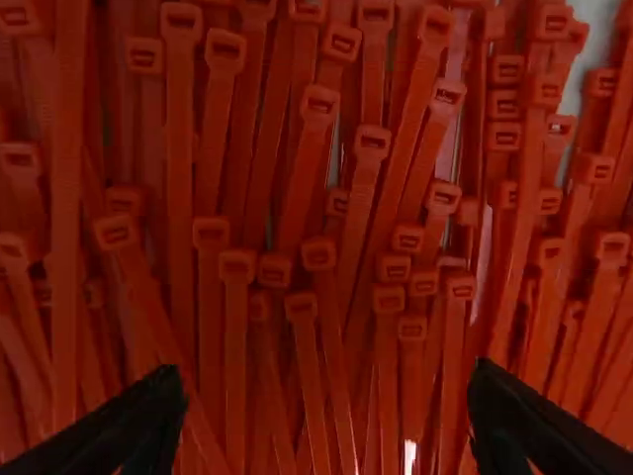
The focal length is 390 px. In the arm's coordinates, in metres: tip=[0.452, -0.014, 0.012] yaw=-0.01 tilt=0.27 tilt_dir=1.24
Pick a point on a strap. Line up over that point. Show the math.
Strap: pixel (302, 311)
Spot straight below the gripper: (320, 342)
Error right in the picture ≈ -0.005 m
Error up in the picture ≈ 0.010 m
Picture right, in the arm's axes = (cos(yaw), sin(yaw)) = (cos(-0.01), sin(-0.01)) = (1.000, -0.010)
Picture up, in the arm's axes = (-sin(yaw), cos(yaw)) = (0.010, 1.000)
Move = error right × picture right + error up × picture up = -0.005 × (1.000, -0.010) + 0.010 × (0.010, 1.000) = (-0.005, 0.010) m
Target = tip + move = (0.452, -0.014) + (-0.005, 0.010) = (0.447, -0.004) m
Length of the move = √((-0.005)² + 0.010²) = 0.011 m
Lined up before the move (within 0.02 m)? 0.011 < 0.02, so yes
